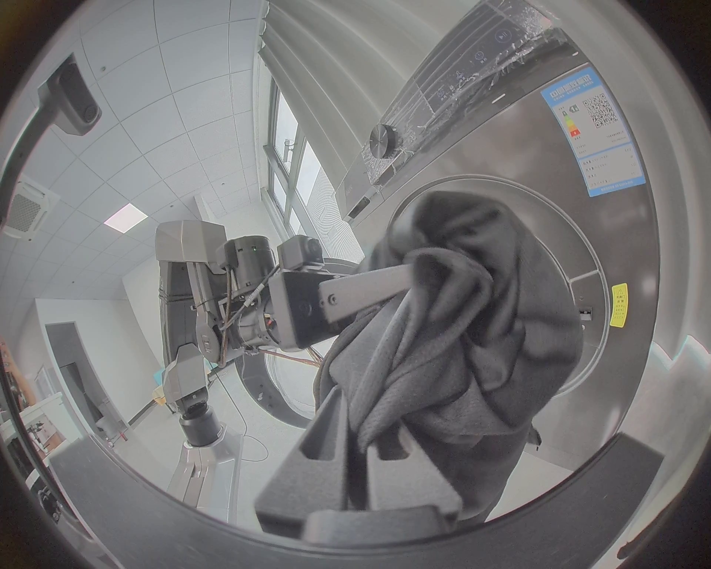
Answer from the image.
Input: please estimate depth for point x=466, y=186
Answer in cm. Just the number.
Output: 21.6
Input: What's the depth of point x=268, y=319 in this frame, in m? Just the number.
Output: 0.156
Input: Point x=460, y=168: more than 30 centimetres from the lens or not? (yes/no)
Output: No.
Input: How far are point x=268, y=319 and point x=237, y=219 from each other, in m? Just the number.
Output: 4.443
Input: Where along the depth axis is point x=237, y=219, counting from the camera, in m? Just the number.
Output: 3.585
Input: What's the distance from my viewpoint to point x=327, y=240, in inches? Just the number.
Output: 105.3
